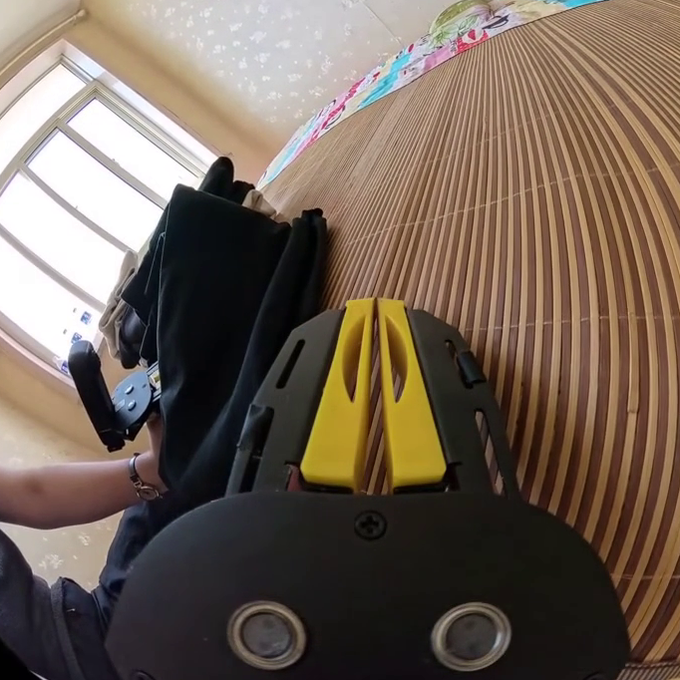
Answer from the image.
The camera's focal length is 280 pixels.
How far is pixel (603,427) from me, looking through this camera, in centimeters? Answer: ~9cm
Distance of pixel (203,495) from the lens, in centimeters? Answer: ~23cm
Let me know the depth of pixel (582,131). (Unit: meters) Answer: ~0.14m
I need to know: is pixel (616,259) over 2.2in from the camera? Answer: yes
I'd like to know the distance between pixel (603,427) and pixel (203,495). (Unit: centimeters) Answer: ~31cm
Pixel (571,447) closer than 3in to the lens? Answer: no
